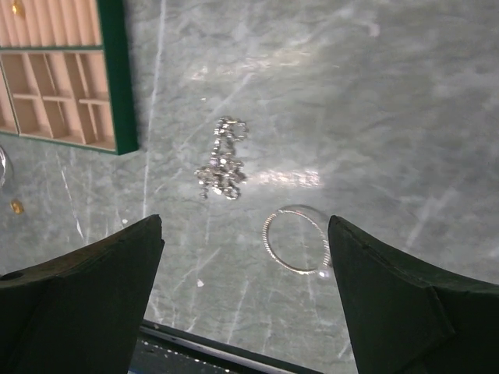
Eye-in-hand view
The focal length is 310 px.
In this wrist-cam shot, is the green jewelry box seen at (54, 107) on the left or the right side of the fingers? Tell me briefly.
Left for the green jewelry box seen at (54, 107).
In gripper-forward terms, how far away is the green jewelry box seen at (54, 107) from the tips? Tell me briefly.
Something like 17.2 cm.
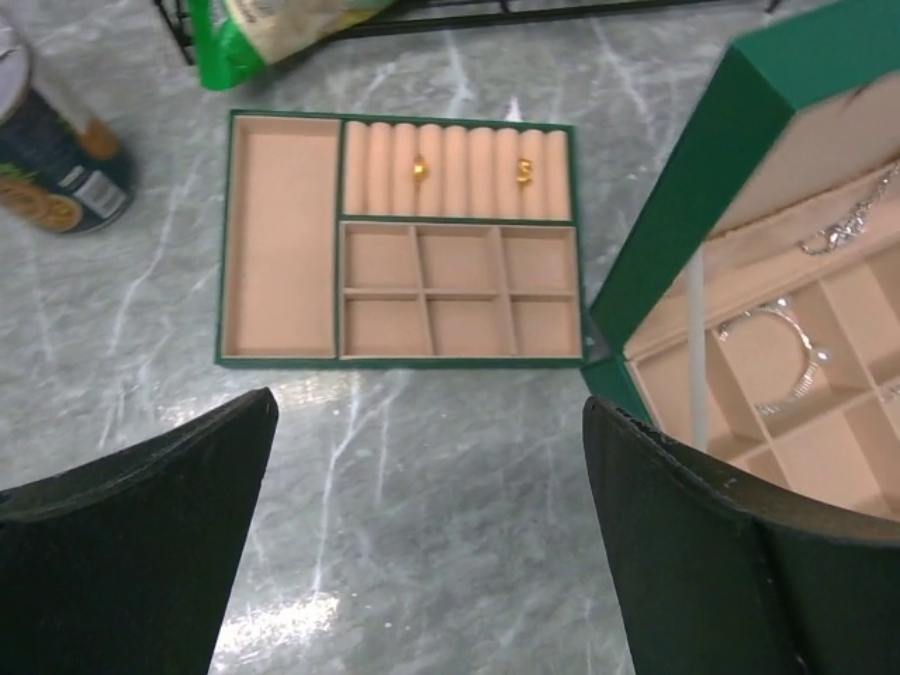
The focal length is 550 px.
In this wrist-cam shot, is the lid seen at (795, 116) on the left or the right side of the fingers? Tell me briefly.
Right for the lid seen at (795, 116).
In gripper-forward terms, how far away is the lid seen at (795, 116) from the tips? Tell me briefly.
Something like 5.8 cm.
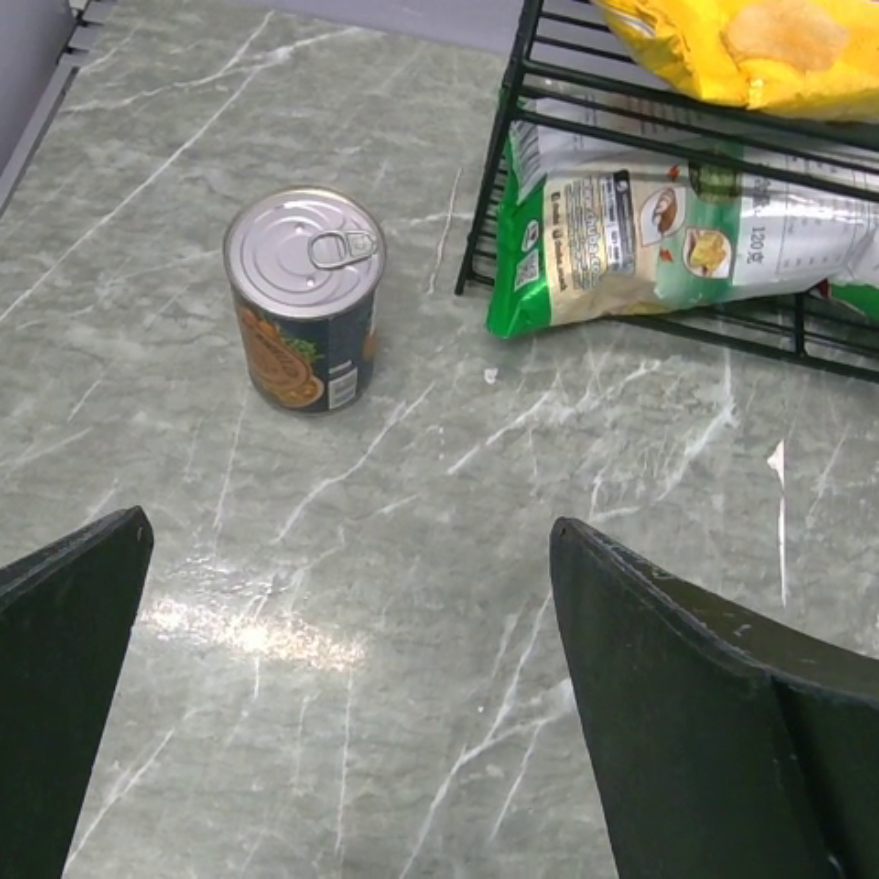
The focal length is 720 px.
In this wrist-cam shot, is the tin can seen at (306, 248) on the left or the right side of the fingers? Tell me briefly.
Left for the tin can seen at (306, 248).
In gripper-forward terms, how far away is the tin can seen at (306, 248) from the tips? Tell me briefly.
Something like 19.9 cm.
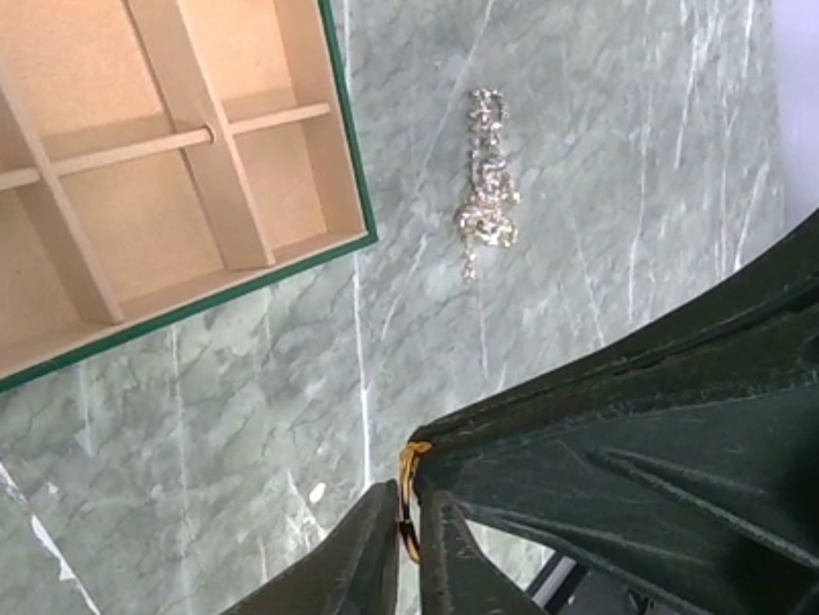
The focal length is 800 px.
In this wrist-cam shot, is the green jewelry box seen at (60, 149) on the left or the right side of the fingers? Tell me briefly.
Left for the green jewelry box seen at (60, 149).
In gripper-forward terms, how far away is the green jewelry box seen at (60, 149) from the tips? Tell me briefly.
Something like 9.5 cm.
